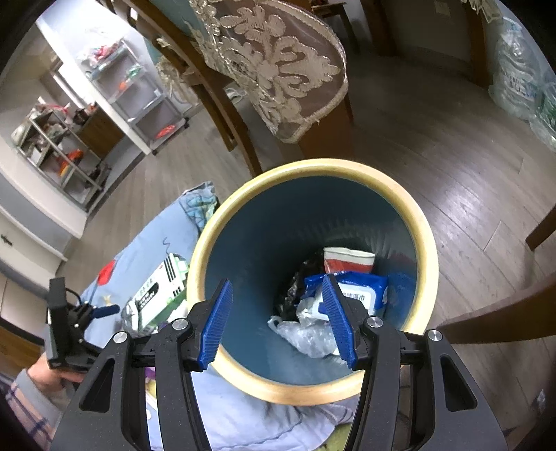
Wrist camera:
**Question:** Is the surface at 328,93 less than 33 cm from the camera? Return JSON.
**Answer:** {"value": true}

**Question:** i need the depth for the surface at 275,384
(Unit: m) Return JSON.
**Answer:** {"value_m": 0.147}

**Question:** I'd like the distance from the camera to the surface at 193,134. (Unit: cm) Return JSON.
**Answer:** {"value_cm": 115.7}

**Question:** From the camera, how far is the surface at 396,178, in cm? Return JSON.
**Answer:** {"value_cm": 49.5}

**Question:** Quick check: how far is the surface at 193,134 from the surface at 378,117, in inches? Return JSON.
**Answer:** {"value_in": 41.1}

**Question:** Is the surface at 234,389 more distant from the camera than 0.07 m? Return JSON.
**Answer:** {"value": true}

